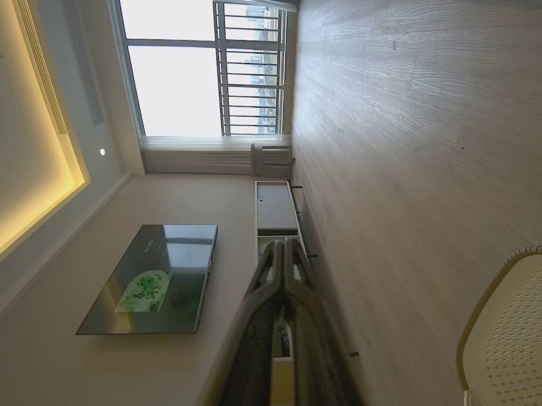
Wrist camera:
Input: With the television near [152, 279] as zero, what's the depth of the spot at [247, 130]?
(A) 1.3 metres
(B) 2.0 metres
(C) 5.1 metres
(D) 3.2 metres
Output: (B) 2.0 metres
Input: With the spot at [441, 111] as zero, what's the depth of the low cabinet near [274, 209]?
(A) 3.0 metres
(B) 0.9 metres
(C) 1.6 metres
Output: (C) 1.6 metres
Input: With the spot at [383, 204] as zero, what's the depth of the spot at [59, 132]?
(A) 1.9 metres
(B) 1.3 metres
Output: (A) 1.9 metres
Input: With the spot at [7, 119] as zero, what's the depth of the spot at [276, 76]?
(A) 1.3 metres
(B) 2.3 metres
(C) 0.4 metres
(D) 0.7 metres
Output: (A) 1.3 metres
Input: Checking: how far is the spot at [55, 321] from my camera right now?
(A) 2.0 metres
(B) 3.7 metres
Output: (A) 2.0 metres
